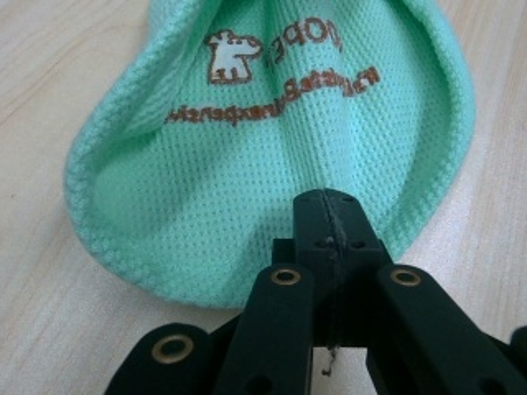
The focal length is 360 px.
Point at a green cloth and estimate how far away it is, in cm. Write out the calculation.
Pixel: (282, 97)
Edge pixels: (69, 153), (465, 153)
Apparent span = 465 - 69 = 396 px
True span ≈ 10.9 cm
Distance from the camera = focal length · true span / apparent span = 360 · 10.9 / 396 = 9.9 cm
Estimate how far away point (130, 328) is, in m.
0.101
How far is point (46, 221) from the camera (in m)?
0.107
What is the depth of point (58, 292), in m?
0.101
